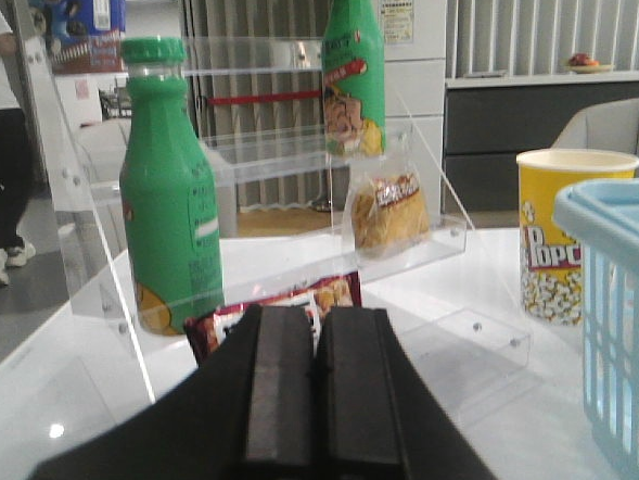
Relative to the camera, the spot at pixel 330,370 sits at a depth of 9.1 centimeters.
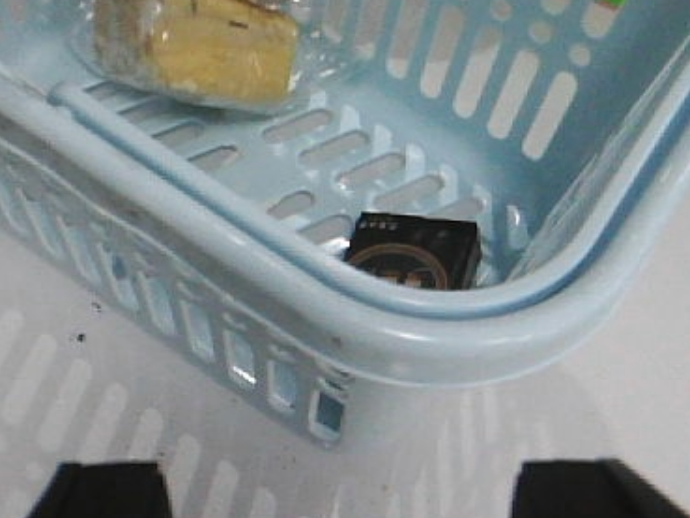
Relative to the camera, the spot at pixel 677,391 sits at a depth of 41.4 centimeters.
